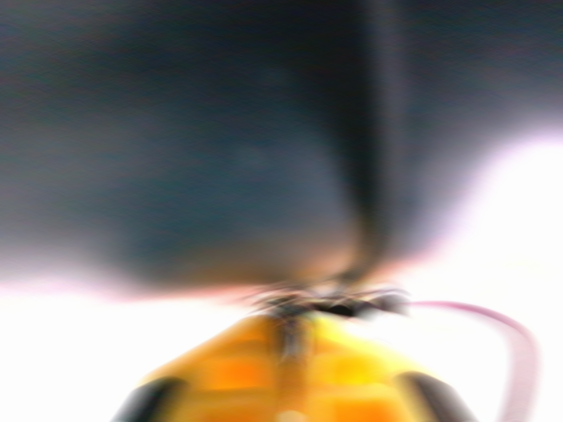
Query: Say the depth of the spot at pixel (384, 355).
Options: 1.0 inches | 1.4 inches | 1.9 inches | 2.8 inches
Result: 2.8 inches
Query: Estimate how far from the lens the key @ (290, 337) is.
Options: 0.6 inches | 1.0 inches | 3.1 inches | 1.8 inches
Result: 3.1 inches
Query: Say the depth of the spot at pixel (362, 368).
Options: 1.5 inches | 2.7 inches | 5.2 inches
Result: 2.7 inches
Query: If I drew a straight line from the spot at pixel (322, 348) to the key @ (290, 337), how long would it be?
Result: 0.3 inches.
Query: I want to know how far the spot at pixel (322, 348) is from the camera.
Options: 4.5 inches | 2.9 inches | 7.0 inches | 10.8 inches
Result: 2.9 inches
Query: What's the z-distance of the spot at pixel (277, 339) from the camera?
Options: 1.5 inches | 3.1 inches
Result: 3.1 inches
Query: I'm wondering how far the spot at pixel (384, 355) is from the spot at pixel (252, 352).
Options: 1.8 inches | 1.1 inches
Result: 1.1 inches
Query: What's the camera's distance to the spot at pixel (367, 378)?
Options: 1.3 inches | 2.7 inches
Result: 2.7 inches
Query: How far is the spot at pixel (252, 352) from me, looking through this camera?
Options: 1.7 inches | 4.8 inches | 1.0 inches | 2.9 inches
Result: 2.9 inches
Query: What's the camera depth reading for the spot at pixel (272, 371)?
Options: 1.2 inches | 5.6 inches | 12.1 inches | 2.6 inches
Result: 2.6 inches
